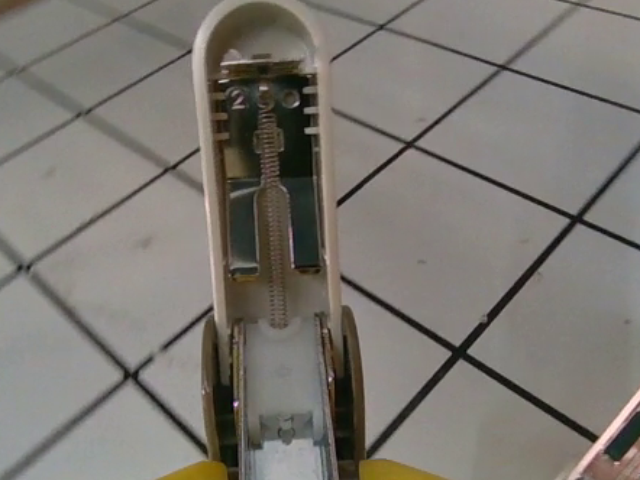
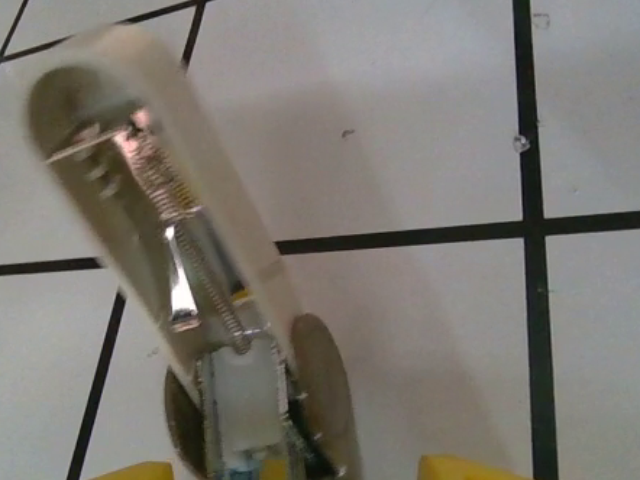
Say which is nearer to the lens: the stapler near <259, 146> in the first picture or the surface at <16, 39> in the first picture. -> The stapler near <259, 146> in the first picture
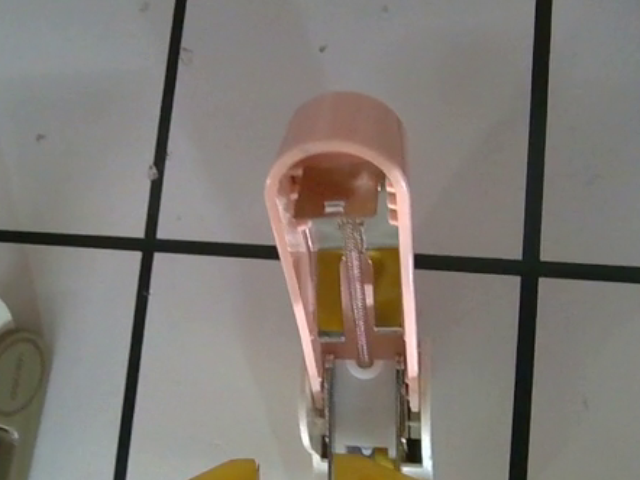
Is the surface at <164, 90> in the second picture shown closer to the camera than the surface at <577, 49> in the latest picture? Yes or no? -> Yes
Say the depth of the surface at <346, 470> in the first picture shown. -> 0.086 metres
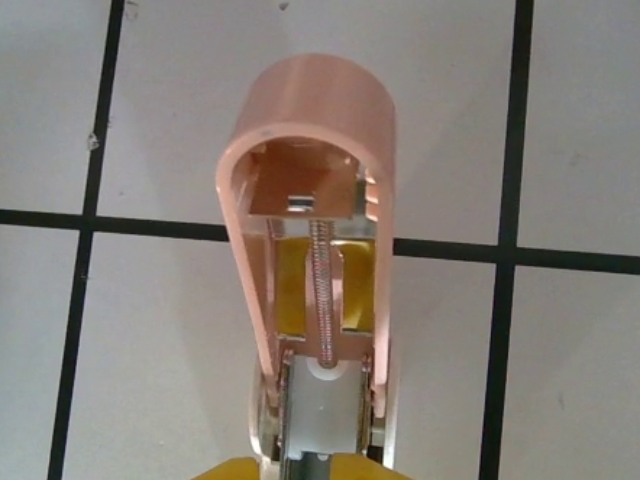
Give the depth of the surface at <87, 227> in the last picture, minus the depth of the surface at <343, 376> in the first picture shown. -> 0.048 metres
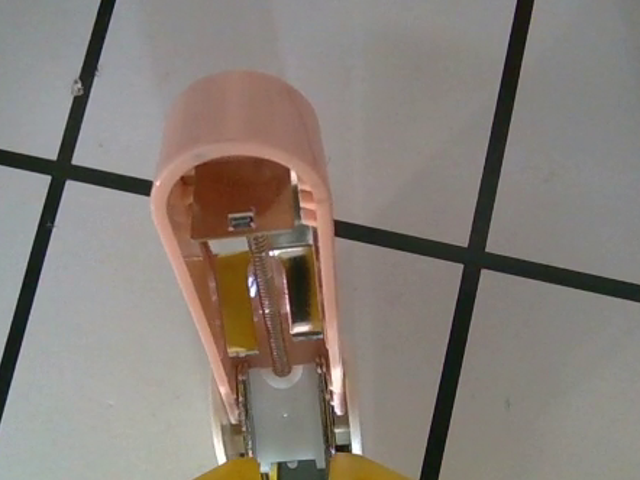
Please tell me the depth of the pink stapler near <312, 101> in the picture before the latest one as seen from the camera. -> 0.067 metres
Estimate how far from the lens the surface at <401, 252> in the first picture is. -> 0.282 metres
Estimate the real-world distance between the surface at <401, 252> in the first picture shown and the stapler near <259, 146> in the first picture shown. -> 0.197 metres
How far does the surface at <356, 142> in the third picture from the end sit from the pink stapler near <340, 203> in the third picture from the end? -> 0.010 metres
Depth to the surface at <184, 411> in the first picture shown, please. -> 0.229 metres
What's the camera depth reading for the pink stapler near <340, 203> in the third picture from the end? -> 0.089 metres
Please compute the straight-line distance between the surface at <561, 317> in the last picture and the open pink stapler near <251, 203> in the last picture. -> 0.088 metres
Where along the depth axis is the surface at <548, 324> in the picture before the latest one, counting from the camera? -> 0.123 metres
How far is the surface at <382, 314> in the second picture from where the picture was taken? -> 0.119 metres
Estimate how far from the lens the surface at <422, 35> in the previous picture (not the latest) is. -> 0.137 metres
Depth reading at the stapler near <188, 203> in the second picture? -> 0.083 metres
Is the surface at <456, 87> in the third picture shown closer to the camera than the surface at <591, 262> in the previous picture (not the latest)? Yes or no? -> No
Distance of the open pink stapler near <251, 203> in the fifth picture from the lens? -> 0.070 metres
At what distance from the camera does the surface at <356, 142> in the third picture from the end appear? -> 0.083 metres
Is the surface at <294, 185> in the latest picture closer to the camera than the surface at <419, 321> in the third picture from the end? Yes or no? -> Yes
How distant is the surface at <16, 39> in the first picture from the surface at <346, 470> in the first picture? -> 0.514 metres
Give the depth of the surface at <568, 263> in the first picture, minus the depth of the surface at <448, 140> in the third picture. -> 0.121 metres
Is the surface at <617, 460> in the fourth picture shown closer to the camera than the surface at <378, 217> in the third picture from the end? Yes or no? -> No
